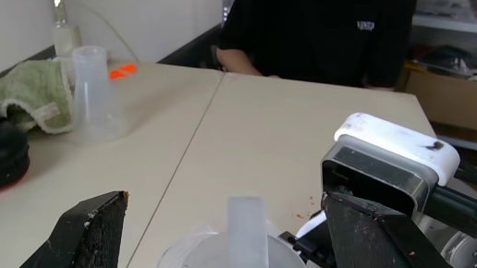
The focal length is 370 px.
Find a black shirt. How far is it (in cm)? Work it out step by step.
Pixel: (325, 16)
Edge pixels: (233, 2), (411, 23)
Apparent size = sqrt((411 - 233)**2 + (23 - 2)**2) = 179 px
Physical size ~ 47.5 cm
Distance from the camera = focal length * physical size / apparent size = 370 * 47.5 / 179 = 98.2 cm
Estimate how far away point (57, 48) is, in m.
0.76
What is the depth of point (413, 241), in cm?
7.0
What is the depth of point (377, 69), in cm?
100.5
